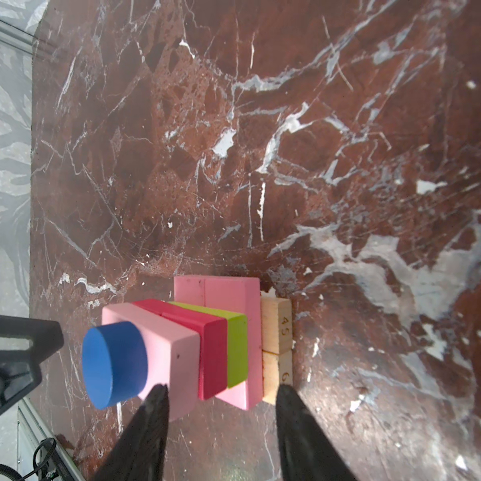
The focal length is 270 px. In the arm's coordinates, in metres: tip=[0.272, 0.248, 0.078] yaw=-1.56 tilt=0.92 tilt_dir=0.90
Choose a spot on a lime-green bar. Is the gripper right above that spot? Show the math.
Lime-green bar: at (235, 319)
Where the gripper would land: (309, 349)
Gap right in the image ≈ -0.016 m
Gap up in the image ≈ 0.018 m
Image right, in the arm's axes = (cos(yaw), sin(yaw)) = (cos(-1.56), sin(-1.56)) = (0.011, -1.000)
Image up, in the arm's axes = (-sin(yaw), cos(yaw)) = (1.000, 0.011)
Move = gap right × image right + gap up × image up = -0.016 × (0.011, -1.000) + 0.018 × (1.000, 0.011) = (0.018, 0.016) m
Target = tip + move = (0.272, 0.248) + (0.018, 0.016) = (0.290, 0.264) m
Distance to move = √(0.018² + 0.016²) = 0.024 m
Lined up (within 0.02 m)? 0.024 ≥ 0.02, so no
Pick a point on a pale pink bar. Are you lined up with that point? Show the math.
Pale pink bar: at (170, 341)
Where the gripper would land: (309, 349)
Gap right in the image ≈ -0.017 m
Gap up in the image ≈ 0.016 m
Image right, in the arm's axes = (cos(yaw), sin(yaw)) = (cos(-1.56), sin(-1.56)) = (0.011, -1.000)
Image up, in the arm's axes = (-sin(yaw), cos(yaw)) = (1.000, 0.011)
Move = gap right × image right + gap up × image up = -0.017 × (0.011, -1.000) + 0.016 × (1.000, 0.011) = (0.016, 0.017) m
Target = tip + move = (0.272, 0.248) + (0.016, 0.017) = (0.288, 0.265) m
Distance to move = √(0.016² + 0.017²) = 0.023 m
Lined up (within 0.02 m)? 0.023 ≥ 0.02, so no
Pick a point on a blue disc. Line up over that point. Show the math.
Blue disc: at (114, 359)
Where the gripper would land: (309, 349)
Gap right in the image ≈ -0.033 m
Gap up in the image ≈ 0.009 m, ignoring height (the point only appears below the landing spot because of the viewpoint)
Image right, in the arm's axes = (cos(yaw), sin(yaw)) = (cos(-1.56), sin(-1.56)) = (0.011, -1.000)
Image up, in the arm's axes = (-sin(yaw), cos(yaw)) = (1.000, 0.011)
Move = gap right × image right + gap up × image up = -0.033 × (0.011, -1.000) + 0.009 × (1.000, 0.011) = (0.009, 0.033) m
Target = tip + move = (0.272, 0.248) + (0.009, 0.033) = (0.281, 0.281) m
Distance to move = √(0.009² + 0.033²) = 0.034 m
Lined up already (within 0.02 m)? 0.034 ≥ 0.02, so no
